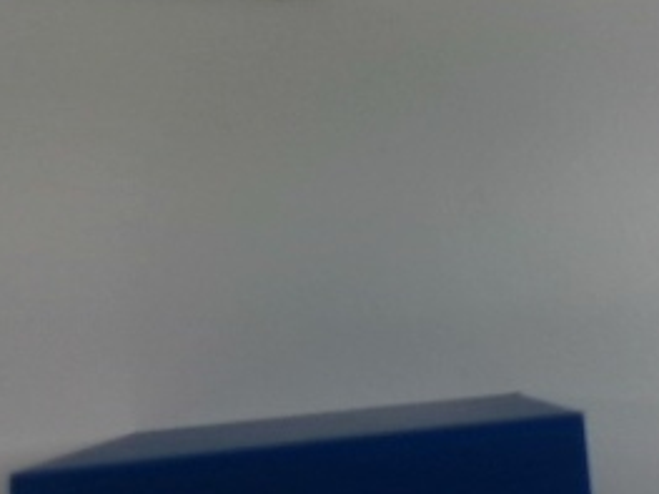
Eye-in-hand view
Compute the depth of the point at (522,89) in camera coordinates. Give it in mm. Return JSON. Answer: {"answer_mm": 148}
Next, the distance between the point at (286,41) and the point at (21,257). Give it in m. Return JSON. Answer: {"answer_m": 0.045}
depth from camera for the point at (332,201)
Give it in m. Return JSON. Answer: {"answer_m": 0.151}
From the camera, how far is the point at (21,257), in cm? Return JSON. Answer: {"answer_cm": 15.6}
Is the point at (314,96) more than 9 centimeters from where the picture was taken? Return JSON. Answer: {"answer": true}
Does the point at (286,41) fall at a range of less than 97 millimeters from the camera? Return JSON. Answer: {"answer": false}
